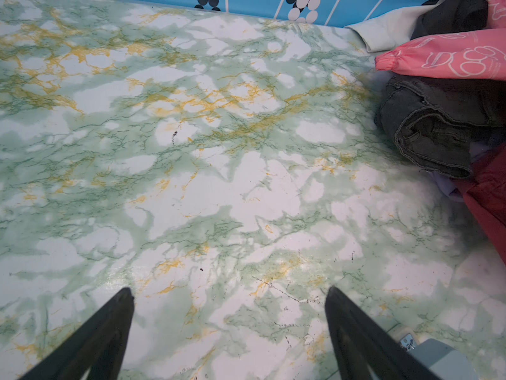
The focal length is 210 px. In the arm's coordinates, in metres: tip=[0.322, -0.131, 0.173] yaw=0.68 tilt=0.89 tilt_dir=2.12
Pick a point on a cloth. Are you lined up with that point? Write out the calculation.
Cloth: pixel (462, 58)
Spot straight below the gripper: (199, 286)
Offset right in the picture ≈ 0.337 m
Offset up in the picture ≈ 0.261 m
Picture right, in the arm's axes = (cos(yaw), sin(yaw)) = (cos(0.68), sin(0.68)) = (0.778, 0.629)
Picture up, in the arm's axes = (-sin(yaw), cos(yaw)) = (-0.629, 0.778)
Move = offset right × picture right + offset up × picture up = 0.337 × (0.778, 0.629) + 0.261 × (-0.629, 0.778) = (0.098, 0.415) m
Goal = tip + move = (0.322, -0.131) + (0.098, 0.415) = (0.420, 0.284) m
Length of the move = √(0.098² + 0.415²) = 0.426 m
Lined up (within 0.02 m)? 0.426 ≥ 0.02, so no
